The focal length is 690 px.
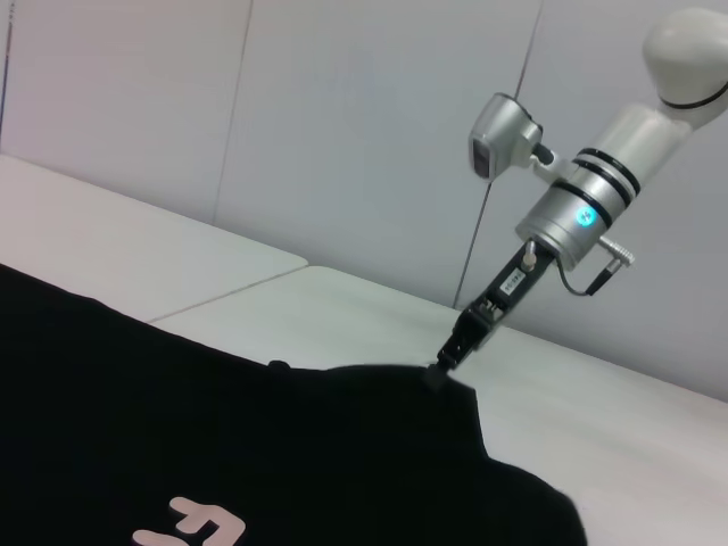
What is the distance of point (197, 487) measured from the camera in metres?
0.396

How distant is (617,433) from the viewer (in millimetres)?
606

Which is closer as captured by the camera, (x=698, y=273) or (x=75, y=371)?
(x=75, y=371)

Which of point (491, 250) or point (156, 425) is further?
point (491, 250)

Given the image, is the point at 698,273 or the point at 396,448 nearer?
the point at 396,448

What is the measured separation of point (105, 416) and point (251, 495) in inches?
4.56

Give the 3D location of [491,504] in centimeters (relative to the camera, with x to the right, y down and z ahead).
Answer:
(8.5, 14.3, 43.7)

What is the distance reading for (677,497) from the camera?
0.521 meters

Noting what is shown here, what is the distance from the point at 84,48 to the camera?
0.943 m

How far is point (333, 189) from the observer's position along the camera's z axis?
2.853 ft

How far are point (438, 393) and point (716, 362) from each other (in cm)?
37.9

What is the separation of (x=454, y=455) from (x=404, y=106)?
0.466 metres

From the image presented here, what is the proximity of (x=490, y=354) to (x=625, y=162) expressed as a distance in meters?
0.281

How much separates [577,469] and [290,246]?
19.38 inches

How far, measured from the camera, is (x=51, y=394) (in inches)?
18.03

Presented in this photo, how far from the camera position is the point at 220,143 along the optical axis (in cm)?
90.9

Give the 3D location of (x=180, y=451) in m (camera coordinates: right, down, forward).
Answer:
(-0.108, 0.107, 0.427)

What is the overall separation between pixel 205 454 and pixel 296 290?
35.8cm

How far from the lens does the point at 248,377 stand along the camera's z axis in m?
0.533

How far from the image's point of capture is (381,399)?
0.536 m

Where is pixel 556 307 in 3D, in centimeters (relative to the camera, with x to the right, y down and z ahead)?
(23.3, 3.6, 80.9)
